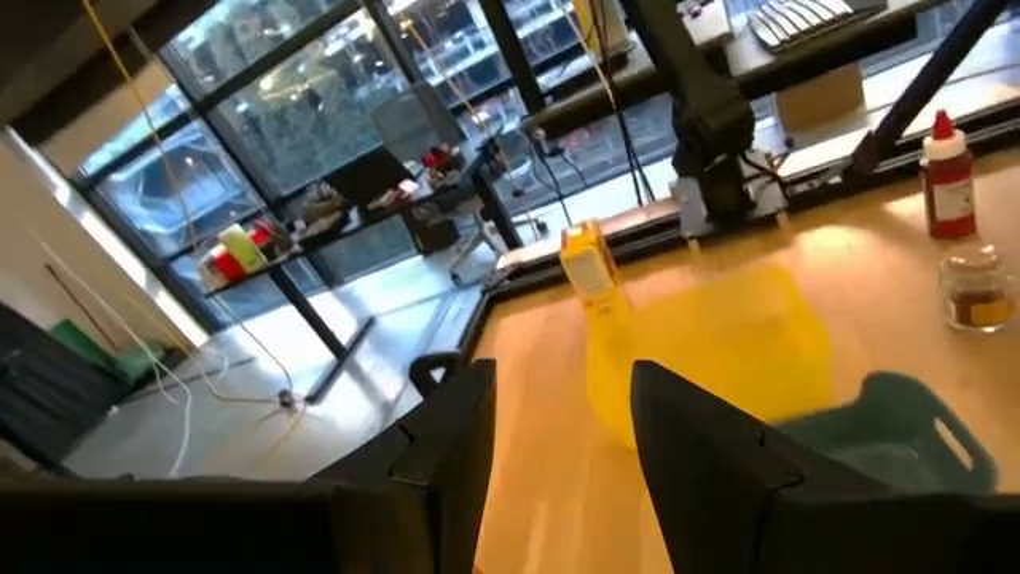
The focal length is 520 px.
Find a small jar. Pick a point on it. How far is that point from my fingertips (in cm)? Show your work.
Where the fingertips would meet: pixel (562, 382), depth ≈ 11.0 cm
Small jar: pixel (976, 279), depth ≈ 36.7 cm
Forward = object depth - fingertip depth = 36.7 - 11.0 = 25.7 cm
Right of the fingertips ≈ 32.2 cm
Down from the fingertips ≈ -2.8 cm
Total distance = √(forward² + right² + down²) = √(25.7² + 32.2² + (-2.8)²) = 41.3 cm
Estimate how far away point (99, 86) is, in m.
3.436
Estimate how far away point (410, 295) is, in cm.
342.5
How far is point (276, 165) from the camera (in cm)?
364.1
